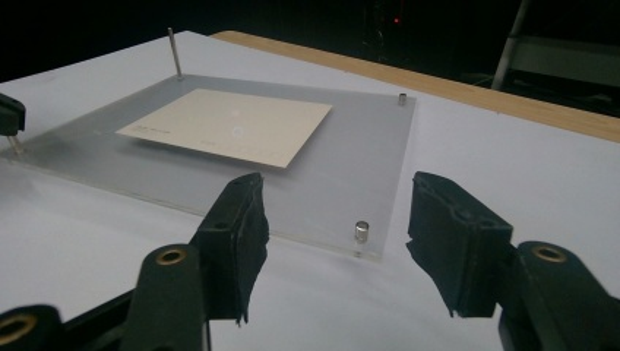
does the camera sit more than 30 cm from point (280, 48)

yes

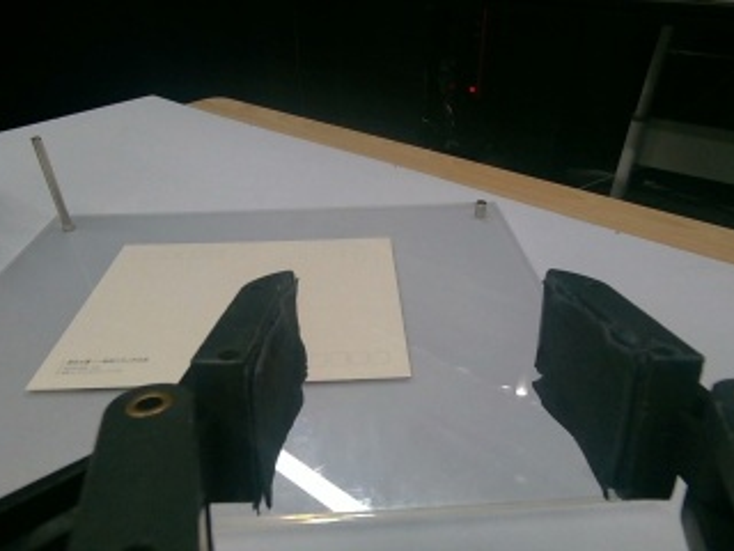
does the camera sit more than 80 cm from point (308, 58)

yes

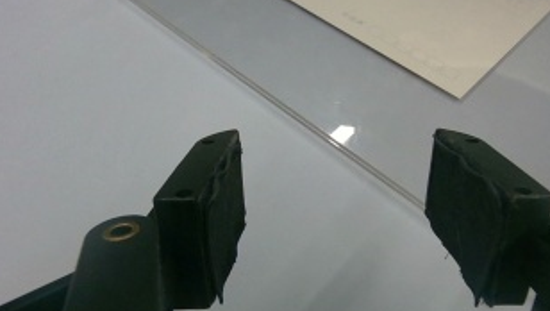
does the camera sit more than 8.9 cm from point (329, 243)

yes

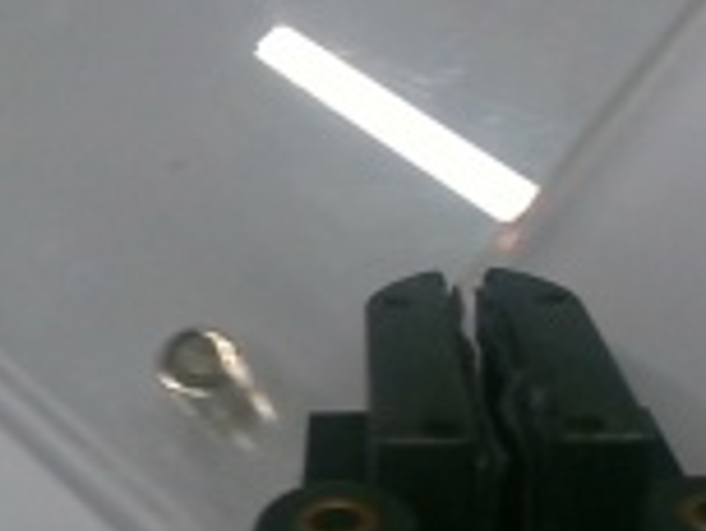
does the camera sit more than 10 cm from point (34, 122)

yes

